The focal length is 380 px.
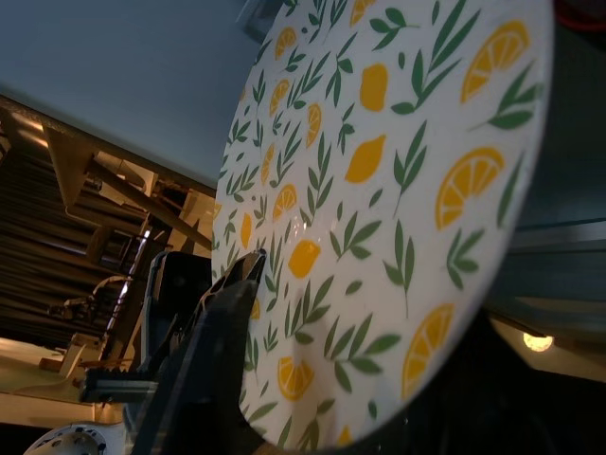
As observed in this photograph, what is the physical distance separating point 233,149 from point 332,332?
0.152 meters

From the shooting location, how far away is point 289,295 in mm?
119

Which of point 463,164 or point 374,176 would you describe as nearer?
point 463,164

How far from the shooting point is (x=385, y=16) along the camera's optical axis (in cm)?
12.0

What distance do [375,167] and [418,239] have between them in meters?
0.028

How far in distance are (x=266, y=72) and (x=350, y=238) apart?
0.461 feet

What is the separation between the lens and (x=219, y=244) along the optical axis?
0.636 feet

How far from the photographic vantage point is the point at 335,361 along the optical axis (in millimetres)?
91

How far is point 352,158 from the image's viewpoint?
110mm

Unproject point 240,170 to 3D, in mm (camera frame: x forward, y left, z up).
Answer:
(197, 32, 26)

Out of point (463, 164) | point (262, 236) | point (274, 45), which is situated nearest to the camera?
point (463, 164)

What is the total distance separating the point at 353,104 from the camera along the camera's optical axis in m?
0.118

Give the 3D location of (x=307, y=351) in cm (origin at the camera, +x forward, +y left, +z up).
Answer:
(10.5, -0.1, -3.5)

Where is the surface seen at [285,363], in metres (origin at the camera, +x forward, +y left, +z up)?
(0.112, 0.005, -0.042)

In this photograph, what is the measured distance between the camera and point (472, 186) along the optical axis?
0.067 m

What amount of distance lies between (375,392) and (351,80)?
3.66 inches

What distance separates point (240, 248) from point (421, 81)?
0.105m

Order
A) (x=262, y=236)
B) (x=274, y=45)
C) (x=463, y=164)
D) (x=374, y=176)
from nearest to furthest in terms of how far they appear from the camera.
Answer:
1. (x=463, y=164)
2. (x=374, y=176)
3. (x=262, y=236)
4. (x=274, y=45)

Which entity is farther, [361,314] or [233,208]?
[233,208]

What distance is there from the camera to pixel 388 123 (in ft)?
0.325

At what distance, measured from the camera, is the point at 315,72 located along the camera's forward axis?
153 mm

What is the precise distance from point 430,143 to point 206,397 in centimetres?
6.7

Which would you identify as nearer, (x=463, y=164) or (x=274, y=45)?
(x=463, y=164)
